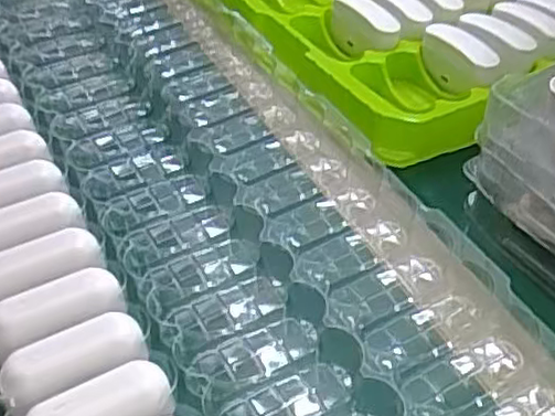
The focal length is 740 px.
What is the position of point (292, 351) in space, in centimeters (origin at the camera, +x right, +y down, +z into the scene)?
(0.8, 7.0, 35.8)

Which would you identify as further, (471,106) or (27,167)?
(471,106)

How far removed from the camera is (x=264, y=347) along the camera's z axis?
35.9 centimetres

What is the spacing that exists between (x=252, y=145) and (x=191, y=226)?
74mm

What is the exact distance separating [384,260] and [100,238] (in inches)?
5.85

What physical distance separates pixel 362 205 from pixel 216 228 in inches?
3.31

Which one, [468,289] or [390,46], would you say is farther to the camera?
[390,46]

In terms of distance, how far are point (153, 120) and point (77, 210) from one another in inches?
4.50

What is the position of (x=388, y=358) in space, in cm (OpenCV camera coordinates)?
(5.4, 7.2, 35.2)

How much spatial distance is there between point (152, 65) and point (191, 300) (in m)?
0.218

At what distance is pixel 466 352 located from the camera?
349 millimetres

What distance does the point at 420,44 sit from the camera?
51.6 centimetres

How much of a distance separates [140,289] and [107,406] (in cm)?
7.7

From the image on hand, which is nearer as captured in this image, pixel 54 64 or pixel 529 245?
pixel 529 245

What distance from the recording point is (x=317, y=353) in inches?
13.92

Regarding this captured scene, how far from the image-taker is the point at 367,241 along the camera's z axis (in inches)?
15.72

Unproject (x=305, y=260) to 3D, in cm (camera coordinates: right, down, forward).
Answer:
(1.5, 2.8, 39.1)

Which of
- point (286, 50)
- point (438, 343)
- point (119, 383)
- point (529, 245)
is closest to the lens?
point (119, 383)

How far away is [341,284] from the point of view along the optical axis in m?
0.381

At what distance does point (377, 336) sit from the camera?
0.360 meters

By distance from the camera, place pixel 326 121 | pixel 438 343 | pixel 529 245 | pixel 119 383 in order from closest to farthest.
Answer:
1. pixel 119 383
2. pixel 438 343
3. pixel 529 245
4. pixel 326 121

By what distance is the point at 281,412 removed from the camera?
334mm

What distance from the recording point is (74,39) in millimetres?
566
